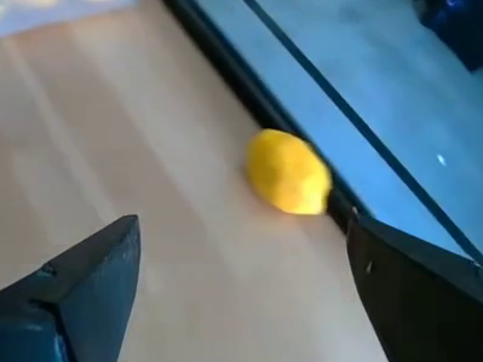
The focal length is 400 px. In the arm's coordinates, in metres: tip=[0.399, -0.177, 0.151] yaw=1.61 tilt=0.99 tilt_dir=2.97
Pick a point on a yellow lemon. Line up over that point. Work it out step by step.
Yellow lemon: pixel (289, 176)
Going straight down, the gripper lands at: (143, 340)
Gap right in the picture: about 0.085 m
Gap up in the picture: about 0.106 m
Picture right, in the arm's axes = (cos(yaw), sin(yaw)) = (cos(1.61), sin(1.61)) = (-0.039, 0.999)
Picture up, in the arm's axes = (-sin(yaw), cos(yaw)) = (-0.999, -0.039)
Move = gap right * picture right + gap up * picture up = 0.085 * (-0.039, 0.999) + 0.106 * (-0.999, -0.039) = (-0.109, 0.081) m
Goal = tip + move = (0.399, -0.177) + (-0.109, 0.081) = (0.290, -0.096) m
Distance to move = sqrt((-0.109)^2 + 0.081^2) = 0.136 m
Already lined up (within 0.02 m)? 0.136 >= 0.02, so no
